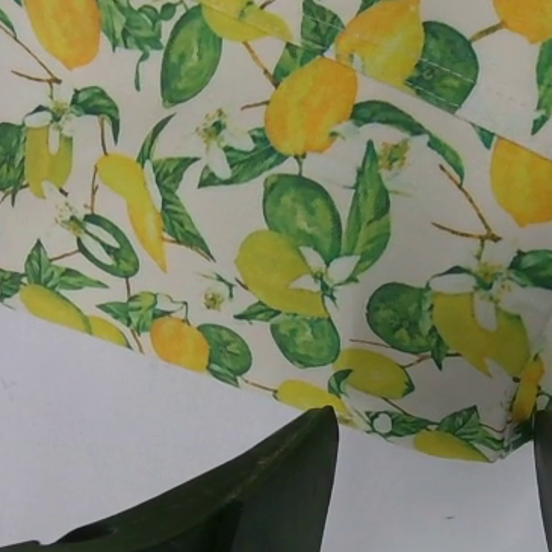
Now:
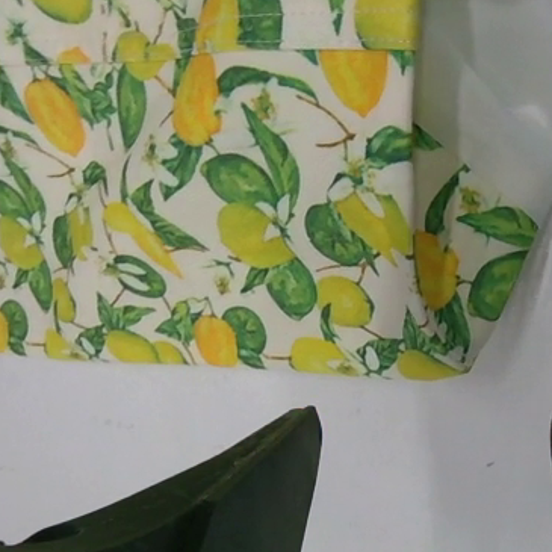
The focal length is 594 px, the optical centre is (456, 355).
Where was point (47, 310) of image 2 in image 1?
out of view
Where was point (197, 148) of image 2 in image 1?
[280, 156]
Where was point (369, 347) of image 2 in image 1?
[385, 415]
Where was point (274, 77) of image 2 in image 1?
[426, 135]
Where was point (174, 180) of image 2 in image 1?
[226, 173]
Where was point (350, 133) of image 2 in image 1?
[493, 234]
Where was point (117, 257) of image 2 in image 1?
[90, 215]
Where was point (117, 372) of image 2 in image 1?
[13, 319]
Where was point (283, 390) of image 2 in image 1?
[237, 405]
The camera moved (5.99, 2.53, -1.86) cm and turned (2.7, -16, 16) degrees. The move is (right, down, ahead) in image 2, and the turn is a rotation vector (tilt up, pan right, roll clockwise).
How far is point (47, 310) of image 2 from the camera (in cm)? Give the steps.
Match in image 1: out of view, so can't triangulate
Estimated depth ≈ 24.1 cm
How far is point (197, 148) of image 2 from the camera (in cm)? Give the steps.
Match in image 1: (280, 156)
Lens distortion: small
Without the rotation = (280, 156) rotated by (-2.7, 16, -16) degrees = (409, 226)
Parallax in x = 409 − 197 = 212 px
Pixels from centre = 409 − 456 = -47 px
Depth = (focal length × move right − pixels from centre × move ahead) / parallax = (594 × 5.99 − (-47) × (-1.86)) / 212 = (3558.06 − 87.42) / 212 = 3470.64 / 212 = 16.4 cm
